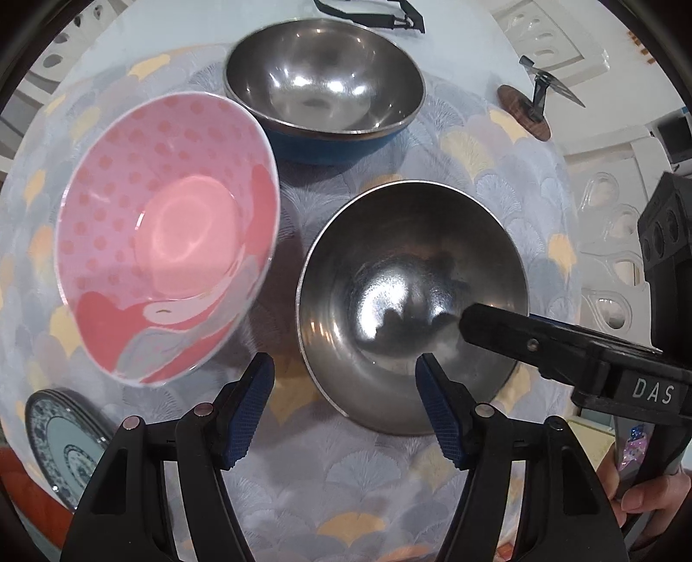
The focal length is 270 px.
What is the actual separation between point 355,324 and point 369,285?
0.073ft

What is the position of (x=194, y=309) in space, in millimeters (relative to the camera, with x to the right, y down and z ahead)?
(-83, 12, 132)

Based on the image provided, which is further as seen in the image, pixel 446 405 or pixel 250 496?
pixel 250 496

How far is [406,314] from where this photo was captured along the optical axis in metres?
0.146

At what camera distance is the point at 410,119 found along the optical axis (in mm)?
116

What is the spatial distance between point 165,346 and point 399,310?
0.121 meters

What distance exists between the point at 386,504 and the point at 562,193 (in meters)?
0.360

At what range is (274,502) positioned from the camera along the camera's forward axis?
0.147 m

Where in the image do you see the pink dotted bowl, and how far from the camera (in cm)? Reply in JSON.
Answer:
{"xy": [169, 234], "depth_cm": 14.7}

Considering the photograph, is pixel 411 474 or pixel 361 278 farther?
pixel 411 474

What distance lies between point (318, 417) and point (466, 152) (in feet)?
0.774

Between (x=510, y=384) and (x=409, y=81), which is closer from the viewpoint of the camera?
(x=409, y=81)

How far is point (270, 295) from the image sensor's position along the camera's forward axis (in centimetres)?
15.8

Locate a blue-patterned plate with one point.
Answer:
(61, 437)

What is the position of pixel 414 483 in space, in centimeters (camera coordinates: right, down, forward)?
(5.7, 15.8, 16.5)

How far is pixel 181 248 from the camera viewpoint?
0.148m

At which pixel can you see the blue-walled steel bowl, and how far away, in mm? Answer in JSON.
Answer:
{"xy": [325, 78], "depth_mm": 165}

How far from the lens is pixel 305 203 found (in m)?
0.164

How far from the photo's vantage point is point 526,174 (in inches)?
7.89

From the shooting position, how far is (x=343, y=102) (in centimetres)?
17.1
